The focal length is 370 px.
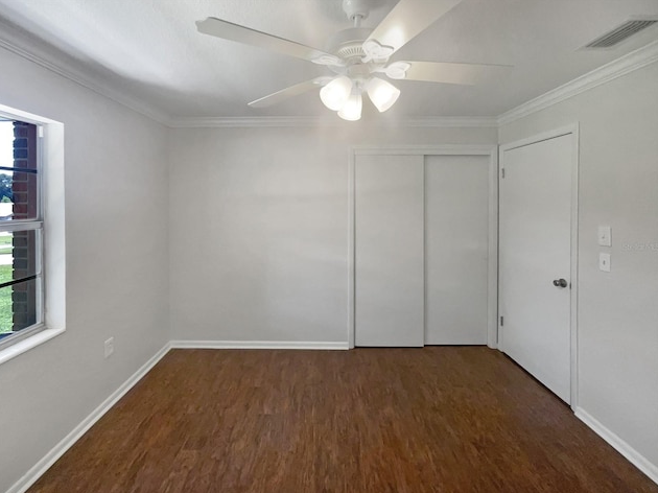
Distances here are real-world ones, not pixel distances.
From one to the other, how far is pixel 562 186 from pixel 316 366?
244cm

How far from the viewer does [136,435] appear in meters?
2.32

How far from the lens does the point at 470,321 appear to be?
12.4 ft

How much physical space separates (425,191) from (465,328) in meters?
1.44

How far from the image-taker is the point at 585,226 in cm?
250

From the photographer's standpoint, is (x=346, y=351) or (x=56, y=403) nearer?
(x=56, y=403)

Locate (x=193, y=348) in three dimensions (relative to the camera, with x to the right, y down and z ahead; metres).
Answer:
(-1.36, 1.02, 3.75)

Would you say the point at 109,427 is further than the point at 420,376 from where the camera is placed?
No

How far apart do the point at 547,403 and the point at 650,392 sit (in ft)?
2.57

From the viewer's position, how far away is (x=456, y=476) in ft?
6.48

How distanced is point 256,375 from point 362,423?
110cm

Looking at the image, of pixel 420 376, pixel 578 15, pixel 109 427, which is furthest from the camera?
pixel 420 376

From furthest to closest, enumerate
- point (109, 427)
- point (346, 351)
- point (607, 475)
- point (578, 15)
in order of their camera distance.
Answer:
1. point (346, 351)
2. point (109, 427)
3. point (607, 475)
4. point (578, 15)

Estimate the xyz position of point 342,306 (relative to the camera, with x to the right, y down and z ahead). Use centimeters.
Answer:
(13, 60, 375)

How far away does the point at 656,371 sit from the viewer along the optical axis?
6.56 ft

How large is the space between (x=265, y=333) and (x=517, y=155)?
2.90 m

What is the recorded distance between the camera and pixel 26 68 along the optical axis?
75.8 inches

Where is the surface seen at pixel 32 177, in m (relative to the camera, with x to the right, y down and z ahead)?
(-1.69, -0.40, 2.14)

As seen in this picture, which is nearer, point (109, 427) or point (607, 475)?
point (607, 475)

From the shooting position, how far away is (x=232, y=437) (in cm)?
230

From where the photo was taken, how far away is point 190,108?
10.6ft

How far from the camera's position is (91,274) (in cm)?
247

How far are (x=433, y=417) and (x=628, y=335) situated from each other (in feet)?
4.12
